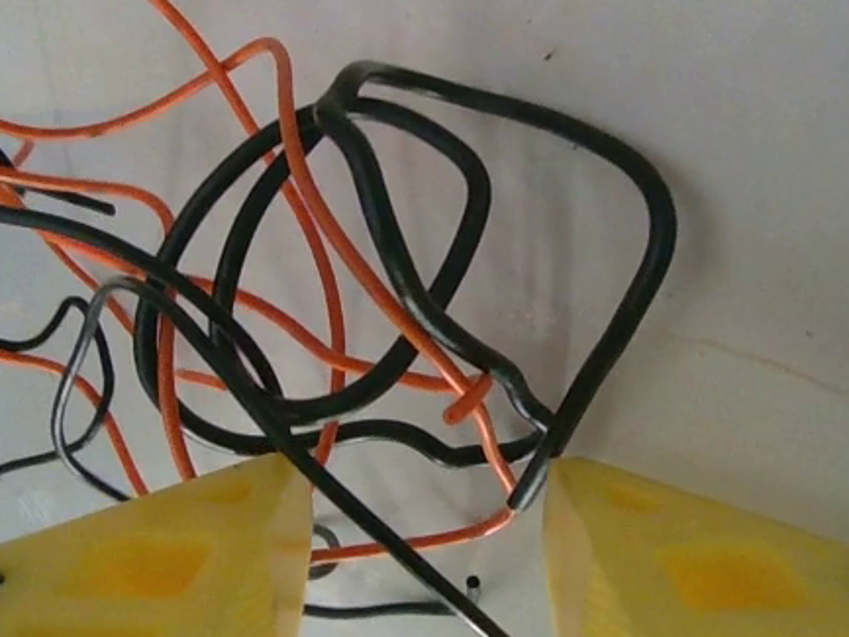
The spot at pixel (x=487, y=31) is 0.0 centimetres above the table.
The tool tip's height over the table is 1.8 centimetres.
